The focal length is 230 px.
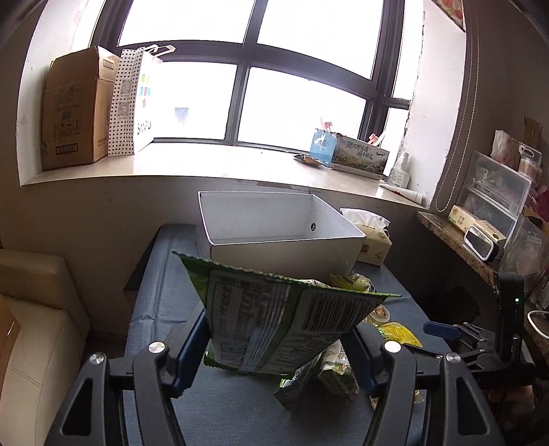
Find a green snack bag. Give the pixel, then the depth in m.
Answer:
(279,319), 0.078 m

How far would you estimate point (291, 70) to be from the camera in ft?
2.934

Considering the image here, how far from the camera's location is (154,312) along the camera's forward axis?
29.6 centimetres

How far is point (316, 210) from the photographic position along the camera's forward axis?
21.68 inches

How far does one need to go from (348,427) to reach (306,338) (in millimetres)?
242

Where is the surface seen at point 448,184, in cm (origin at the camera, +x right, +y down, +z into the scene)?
(69.7, -17.4, 69.5)

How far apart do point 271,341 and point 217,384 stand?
0.208 metres

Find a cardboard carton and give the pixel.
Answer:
[75,108]

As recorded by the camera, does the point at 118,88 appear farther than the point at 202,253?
Yes

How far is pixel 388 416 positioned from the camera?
0.037 m

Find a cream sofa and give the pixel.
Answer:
(35,319)

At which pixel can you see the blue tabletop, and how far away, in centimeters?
(162, 283), 35.7 centimeters

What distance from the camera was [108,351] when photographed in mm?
614

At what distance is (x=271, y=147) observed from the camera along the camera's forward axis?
1070 mm

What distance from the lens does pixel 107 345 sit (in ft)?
2.090

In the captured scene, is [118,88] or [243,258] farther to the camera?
[118,88]

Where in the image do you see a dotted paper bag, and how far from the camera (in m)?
(133, 100), 0.560 m

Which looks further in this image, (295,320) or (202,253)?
(202,253)

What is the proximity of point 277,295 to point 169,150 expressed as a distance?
841 mm

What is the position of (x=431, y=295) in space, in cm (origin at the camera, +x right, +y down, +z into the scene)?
(100.7, 43.7, 112.1)

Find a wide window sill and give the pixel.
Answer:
(206,162)

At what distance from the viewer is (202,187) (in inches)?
20.61

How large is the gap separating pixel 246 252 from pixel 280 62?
97.4cm
